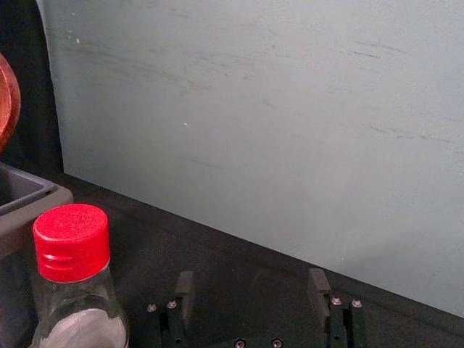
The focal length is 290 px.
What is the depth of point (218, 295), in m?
0.32
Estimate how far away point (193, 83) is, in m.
0.66
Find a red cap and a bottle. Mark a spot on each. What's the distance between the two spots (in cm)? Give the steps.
Red cap: at (71, 242), depth ≈ 11.3 cm
Bottle: at (81, 315), depth ≈ 13.5 cm
Offset in the image plane ≈ 4.1 cm
Depth offset = 13.5 - 11.3 = 2.2 cm
Total distance = sqrt(offset in the image plane^2 + depth offset^2) = sqrt(4.1^2 + 2.2^2) = 4.7 cm
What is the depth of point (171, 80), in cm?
68.0
